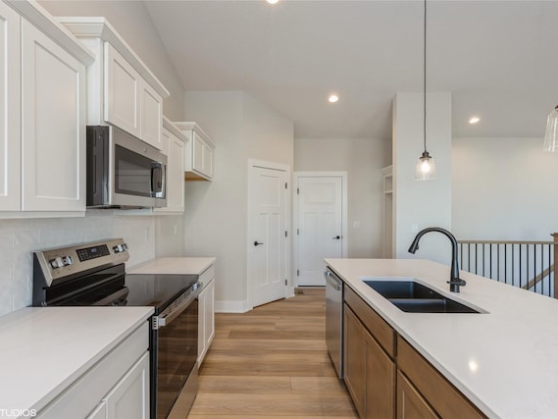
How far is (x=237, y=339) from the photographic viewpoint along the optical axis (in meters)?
3.13

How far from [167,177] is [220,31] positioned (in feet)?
5.83

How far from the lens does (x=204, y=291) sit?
246 cm

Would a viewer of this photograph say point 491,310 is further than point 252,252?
No

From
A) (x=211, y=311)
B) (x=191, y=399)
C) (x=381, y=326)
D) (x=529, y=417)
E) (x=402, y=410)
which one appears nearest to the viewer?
(x=529, y=417)

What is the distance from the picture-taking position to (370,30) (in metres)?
3.04

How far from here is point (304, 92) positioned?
3.98 m

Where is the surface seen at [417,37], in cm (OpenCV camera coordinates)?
(143, -178, 311)

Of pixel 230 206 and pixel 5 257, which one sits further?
pixel 230 206

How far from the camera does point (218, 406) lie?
6.73 feet

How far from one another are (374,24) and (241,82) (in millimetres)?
1663

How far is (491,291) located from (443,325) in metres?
0.72

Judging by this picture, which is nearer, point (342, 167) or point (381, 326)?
point (381, 326)

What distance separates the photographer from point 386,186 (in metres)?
5.17

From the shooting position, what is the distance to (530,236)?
5.18m

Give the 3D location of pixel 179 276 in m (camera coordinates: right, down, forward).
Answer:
(-0.72, 0.48, 2.12)

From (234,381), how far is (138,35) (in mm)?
3078

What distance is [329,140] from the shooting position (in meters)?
5.41

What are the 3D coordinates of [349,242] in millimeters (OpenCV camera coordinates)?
(1275, 605, 5394)

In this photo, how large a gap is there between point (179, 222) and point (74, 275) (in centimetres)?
217

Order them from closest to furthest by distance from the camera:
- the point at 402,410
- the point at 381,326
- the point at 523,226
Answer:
the point at 402,410
the point at 381,326
the point at 523,226

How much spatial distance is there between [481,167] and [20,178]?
6.16 metres

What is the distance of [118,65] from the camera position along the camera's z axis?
1500 millimetres
